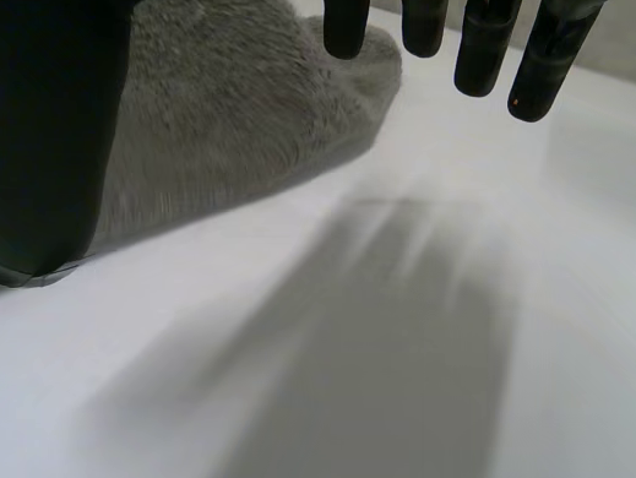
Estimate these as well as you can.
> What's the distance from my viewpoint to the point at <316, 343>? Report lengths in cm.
17.5 cm.
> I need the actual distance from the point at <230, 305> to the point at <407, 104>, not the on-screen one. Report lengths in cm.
25.7 cm.
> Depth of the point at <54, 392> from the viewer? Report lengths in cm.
14.5 cm.
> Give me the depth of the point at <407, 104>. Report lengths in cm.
37.9 cm.
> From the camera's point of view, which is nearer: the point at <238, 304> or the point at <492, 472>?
The point at <492, 472>.
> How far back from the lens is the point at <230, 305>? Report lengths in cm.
18.3 cm.
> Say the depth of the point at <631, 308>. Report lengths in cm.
22.0 cm.
